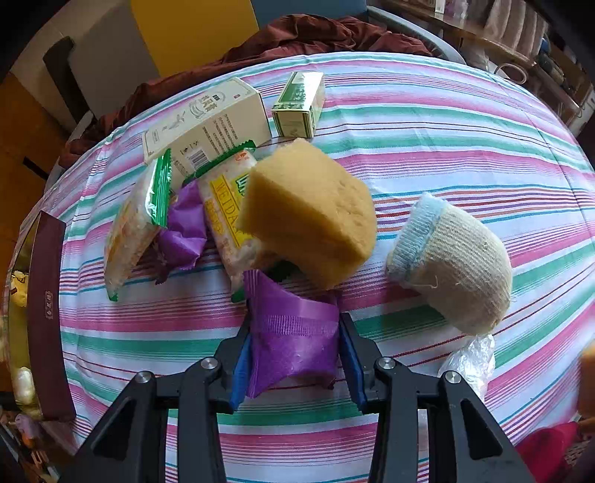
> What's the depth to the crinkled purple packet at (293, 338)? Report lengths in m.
0.096 m.
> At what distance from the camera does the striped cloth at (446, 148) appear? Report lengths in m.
0.150 m.
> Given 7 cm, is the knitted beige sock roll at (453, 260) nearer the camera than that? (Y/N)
N.
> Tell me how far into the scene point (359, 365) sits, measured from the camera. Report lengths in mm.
79 mm.
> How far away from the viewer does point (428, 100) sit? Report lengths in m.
0.172 m.
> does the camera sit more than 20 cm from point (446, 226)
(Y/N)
N.
